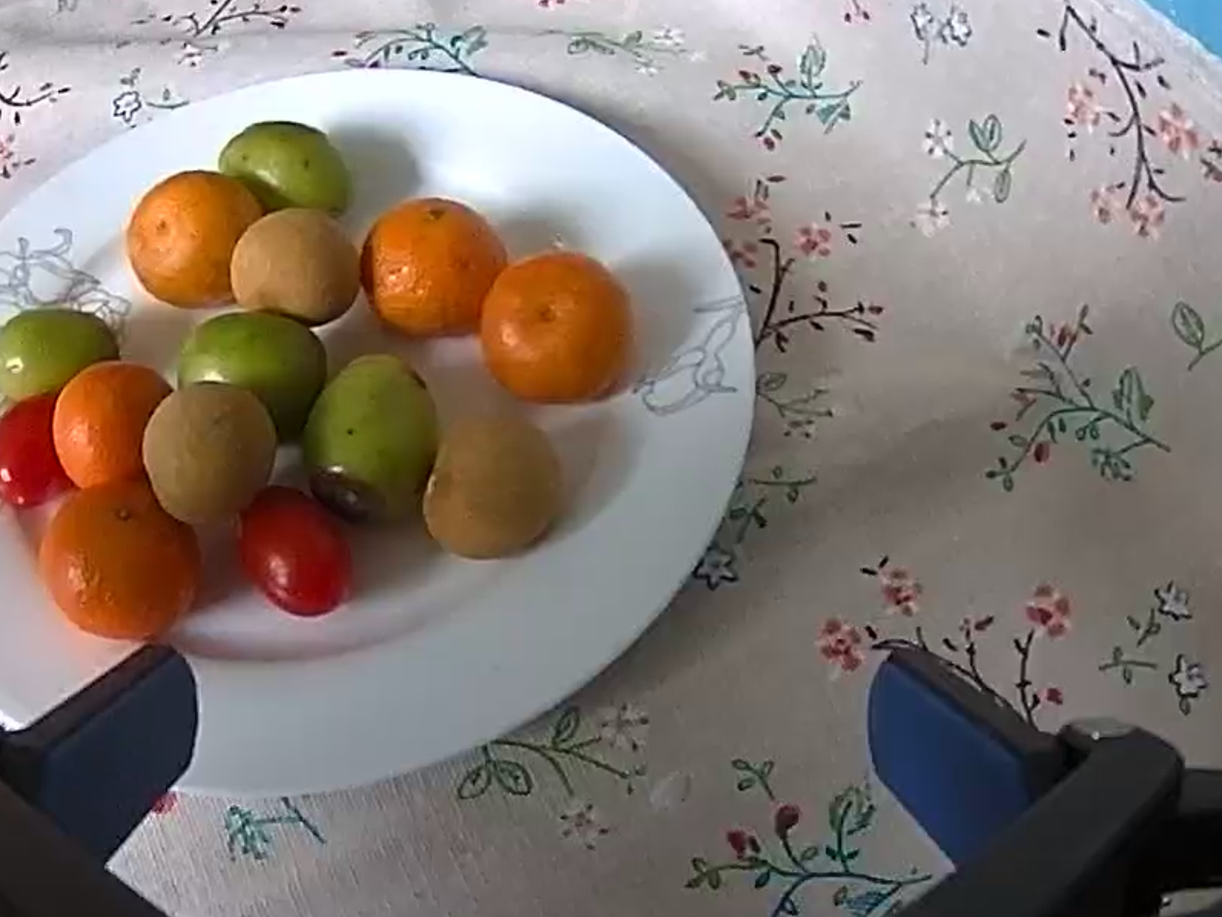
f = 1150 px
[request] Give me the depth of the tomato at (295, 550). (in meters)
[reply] 0.219 m.
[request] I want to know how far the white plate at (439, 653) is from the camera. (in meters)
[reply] 0.216 m.
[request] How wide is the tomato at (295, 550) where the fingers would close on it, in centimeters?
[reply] 2.7 cm.
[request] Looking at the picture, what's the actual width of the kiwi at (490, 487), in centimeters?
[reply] 2.6 cm.
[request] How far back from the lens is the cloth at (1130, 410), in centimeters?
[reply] 24.1 cm.
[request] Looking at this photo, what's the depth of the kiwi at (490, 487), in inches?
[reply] 8.7 in.
